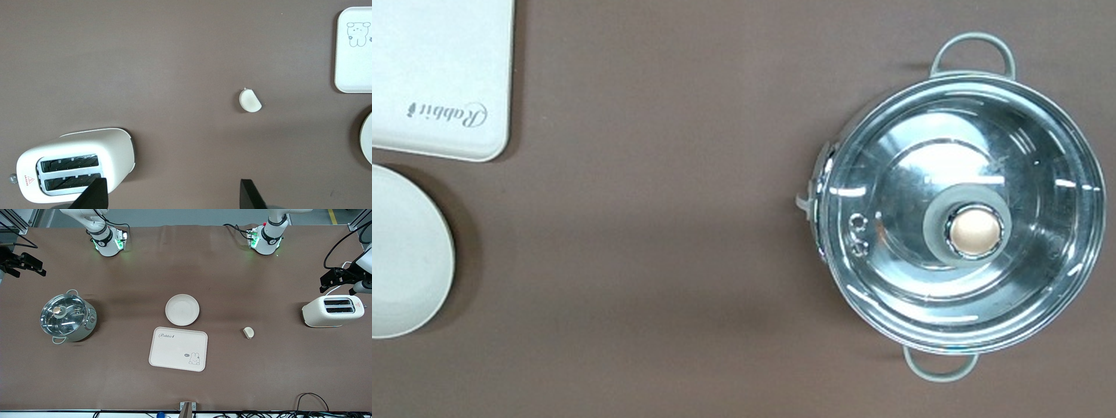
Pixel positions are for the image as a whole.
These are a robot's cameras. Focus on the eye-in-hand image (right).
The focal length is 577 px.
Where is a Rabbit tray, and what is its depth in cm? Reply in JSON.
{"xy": [415, 48], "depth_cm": 60.3}
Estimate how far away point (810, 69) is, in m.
0.596
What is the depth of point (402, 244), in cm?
64.1
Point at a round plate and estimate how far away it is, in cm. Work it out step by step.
Position in the image: (386, 255)
Endpoints: (398, 173), (398, 336)
Size in pixels = 336 - 173 = 163 px
Actual size ≈ 18.3 cm
Distance = focal length * actual size / size in pixels = 577 * 18.3 / 163 = 64.8 cm
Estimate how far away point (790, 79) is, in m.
0.599
